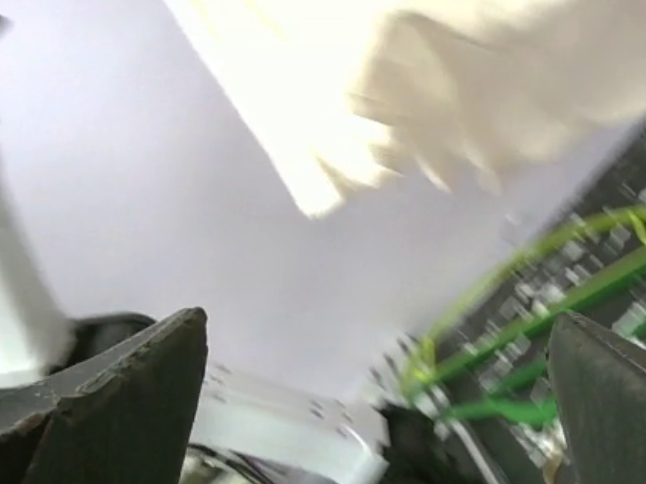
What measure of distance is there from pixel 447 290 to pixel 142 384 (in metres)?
0.785

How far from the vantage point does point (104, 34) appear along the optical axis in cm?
68.6

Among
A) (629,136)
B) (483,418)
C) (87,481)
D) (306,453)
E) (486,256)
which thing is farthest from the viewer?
(486,256)

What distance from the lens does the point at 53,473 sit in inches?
3.26

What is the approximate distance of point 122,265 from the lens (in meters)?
0.776

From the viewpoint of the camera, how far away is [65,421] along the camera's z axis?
8.6cm

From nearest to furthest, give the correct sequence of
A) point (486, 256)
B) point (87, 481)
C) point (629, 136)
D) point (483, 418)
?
1. point (87, 481)
2. point (483, 418)
3. point (629, 136)
4. point (486, 256)

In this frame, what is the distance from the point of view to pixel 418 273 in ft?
2.789

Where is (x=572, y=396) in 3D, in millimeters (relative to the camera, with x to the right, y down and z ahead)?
(54, 34, 127)

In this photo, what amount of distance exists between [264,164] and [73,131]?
0.219 metres

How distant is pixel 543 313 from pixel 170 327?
0.635 meters

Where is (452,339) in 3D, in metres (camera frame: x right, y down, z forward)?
(0.173, 0.131, 0.795)

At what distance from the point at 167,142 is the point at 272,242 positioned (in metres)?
0.179

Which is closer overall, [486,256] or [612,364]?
[612,364]

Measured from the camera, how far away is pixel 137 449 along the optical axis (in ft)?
0.362

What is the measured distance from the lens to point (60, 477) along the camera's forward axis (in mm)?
85

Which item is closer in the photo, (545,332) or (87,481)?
(87,481)

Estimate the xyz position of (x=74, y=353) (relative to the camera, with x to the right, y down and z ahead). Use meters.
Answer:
(-0.191, 0.087, 0.483)

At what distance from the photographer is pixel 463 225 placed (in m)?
0.835

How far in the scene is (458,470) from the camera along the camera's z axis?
0.586 meters

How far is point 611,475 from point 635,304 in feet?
1.823

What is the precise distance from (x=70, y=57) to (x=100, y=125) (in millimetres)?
78

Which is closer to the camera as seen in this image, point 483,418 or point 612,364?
point 612,364
